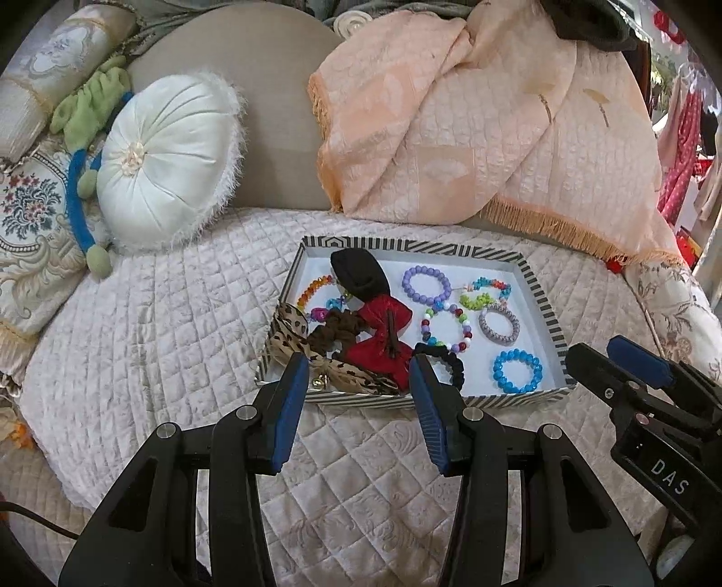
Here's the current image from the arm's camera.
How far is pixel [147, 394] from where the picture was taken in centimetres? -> 24 cm.
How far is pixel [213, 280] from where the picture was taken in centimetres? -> 38 cm.
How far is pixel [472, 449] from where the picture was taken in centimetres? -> 6 cm.
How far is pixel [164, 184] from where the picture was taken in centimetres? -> 37 cm.
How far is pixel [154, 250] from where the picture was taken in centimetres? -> 42 cm.
